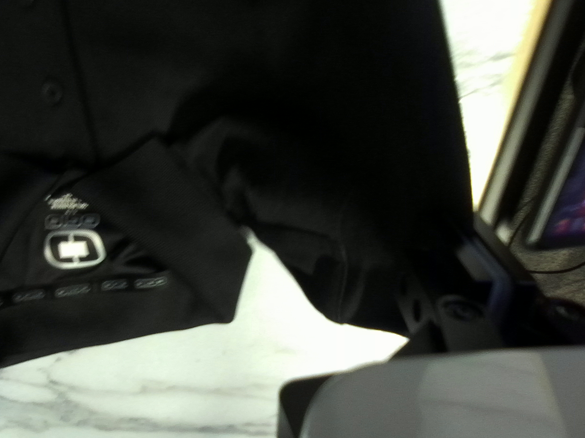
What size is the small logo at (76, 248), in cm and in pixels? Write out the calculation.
True span: about 3.8 cm
Opposite edges: (43, 250), (104, 247)
Span in pixels = sqrt((104 - 43)^2 + (250 - 247)^2) = 61 px
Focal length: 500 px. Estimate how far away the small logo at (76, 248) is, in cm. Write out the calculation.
Distance = focal length * true span / span in pixels = 500 * 3.8 / 61 = 31.1 cm
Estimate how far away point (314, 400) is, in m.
0.077
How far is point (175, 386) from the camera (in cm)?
34.9
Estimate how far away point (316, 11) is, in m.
0.216
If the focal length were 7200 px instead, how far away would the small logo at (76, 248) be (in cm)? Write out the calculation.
Distance = focal length * true span / span in pixels = 7200 * 3.8 / 61 = 448.5 cm
